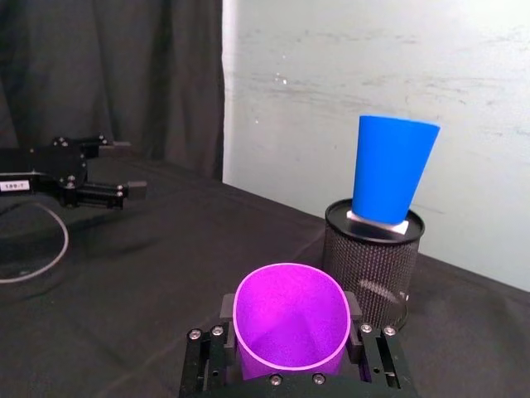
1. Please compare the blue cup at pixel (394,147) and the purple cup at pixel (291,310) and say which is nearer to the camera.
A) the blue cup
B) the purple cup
B
